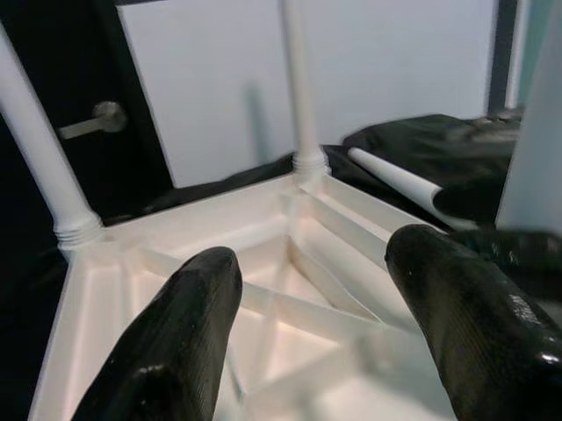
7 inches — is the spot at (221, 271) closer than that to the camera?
Yes.
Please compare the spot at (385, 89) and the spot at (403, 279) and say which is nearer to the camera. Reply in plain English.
It's the spot at (403, 279).
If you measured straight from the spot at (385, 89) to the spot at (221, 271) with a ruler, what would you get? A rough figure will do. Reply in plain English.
The distance is about 32 inches.
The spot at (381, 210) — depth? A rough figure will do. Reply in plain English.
Close to 15 inches.
